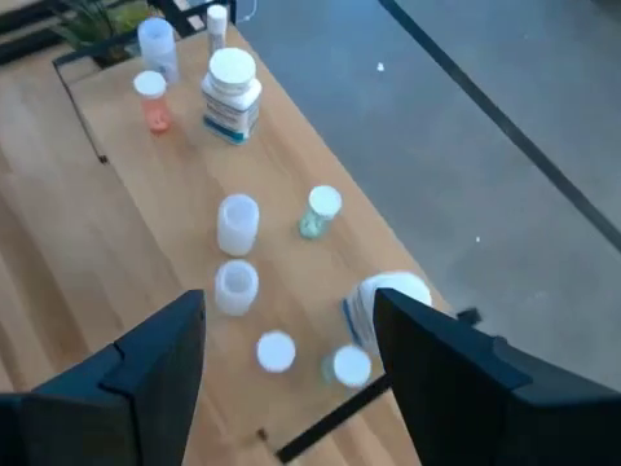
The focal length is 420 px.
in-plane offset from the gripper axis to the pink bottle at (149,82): left 10.5 cm, then up 5.2 cm
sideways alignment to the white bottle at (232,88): left 3.3 cm
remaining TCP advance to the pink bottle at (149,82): 29.0 cm
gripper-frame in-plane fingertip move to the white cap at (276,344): right 0.2 cm, then down 11.8 cm
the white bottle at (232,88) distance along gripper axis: 27.5 cm
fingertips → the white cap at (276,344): 19.1 cm
